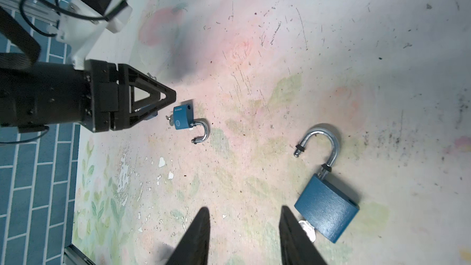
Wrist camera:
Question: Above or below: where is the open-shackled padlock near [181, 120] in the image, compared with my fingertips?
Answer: In the image, the open-shackled padlock near [181, 120] is above the fingertips.

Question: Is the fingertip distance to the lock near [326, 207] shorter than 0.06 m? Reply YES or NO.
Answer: NO

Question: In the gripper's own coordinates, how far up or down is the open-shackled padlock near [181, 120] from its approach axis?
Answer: It's 1.9 in down in the gripper's frame.

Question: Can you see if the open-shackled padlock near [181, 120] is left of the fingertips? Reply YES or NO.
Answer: YES

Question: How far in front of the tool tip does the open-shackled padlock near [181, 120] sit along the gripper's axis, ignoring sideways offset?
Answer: Still 7.4 in.

